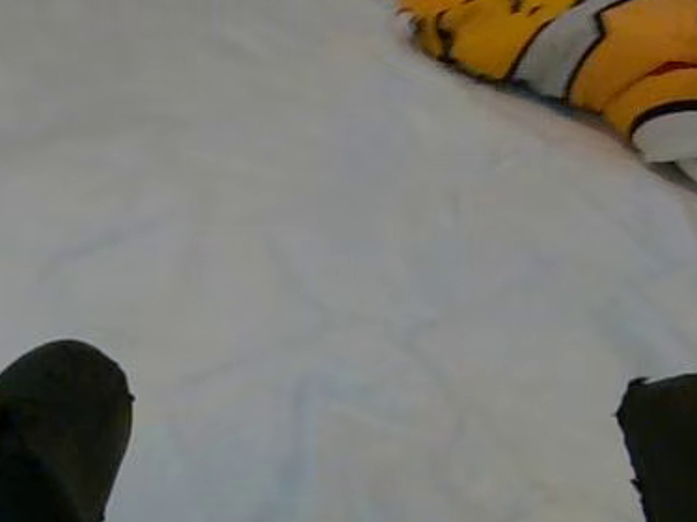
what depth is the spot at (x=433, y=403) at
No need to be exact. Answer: 291mm
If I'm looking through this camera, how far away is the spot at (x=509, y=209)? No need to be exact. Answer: 396mm
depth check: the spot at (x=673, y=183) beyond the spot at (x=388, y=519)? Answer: yes
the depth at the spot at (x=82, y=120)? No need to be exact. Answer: 497mm
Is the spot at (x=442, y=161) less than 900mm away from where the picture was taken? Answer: yes
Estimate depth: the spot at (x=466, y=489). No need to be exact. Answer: 263mm
